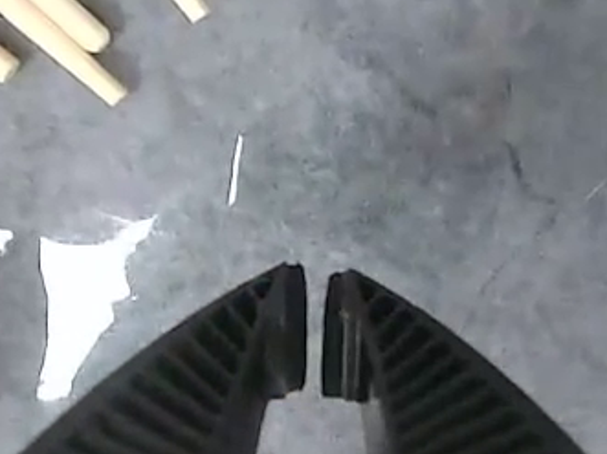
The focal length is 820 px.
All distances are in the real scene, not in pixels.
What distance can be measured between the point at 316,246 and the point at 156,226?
1.30 inches

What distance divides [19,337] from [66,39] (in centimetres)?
6.4

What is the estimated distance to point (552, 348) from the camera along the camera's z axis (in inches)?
6.88

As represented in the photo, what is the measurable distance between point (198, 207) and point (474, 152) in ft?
0.189

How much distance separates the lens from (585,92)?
16.1 cm

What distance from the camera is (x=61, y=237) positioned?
0.576 feet

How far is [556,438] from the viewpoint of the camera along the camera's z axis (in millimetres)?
95

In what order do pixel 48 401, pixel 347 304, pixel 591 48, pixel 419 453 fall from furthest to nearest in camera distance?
1. pixel 48 401
2. pixel 591 48
3. pixel 347 304
4. pixel 419 453

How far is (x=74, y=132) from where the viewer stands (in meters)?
0.170

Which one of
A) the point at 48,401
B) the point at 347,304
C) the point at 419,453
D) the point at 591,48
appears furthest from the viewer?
the point at 48,401

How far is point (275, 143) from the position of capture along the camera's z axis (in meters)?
0.168

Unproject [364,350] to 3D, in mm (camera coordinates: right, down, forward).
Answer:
(8, 17, 116)

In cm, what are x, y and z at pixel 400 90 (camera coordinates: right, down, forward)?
(1.9, -2.7, 16.3)

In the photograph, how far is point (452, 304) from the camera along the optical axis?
174mm

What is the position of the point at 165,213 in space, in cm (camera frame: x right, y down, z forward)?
(-2.8, -0.3, 17.3)

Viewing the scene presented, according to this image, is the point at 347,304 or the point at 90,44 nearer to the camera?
the point at 347,304

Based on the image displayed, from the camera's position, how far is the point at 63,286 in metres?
0.178

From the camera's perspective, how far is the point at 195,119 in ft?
0.550

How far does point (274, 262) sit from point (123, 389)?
72 millimetres

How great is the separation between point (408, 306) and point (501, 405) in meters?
0.026

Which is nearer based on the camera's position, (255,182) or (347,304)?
(347,304)

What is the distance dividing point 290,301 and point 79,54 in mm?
71

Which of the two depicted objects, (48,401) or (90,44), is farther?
(48,401)
